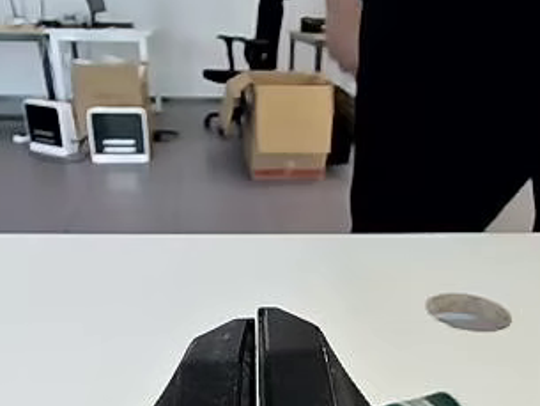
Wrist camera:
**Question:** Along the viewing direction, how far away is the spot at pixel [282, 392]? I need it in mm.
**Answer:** 67 mm

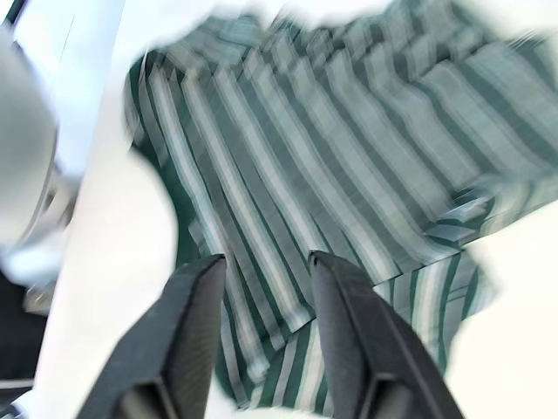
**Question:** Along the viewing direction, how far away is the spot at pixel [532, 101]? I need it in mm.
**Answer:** 216 mm

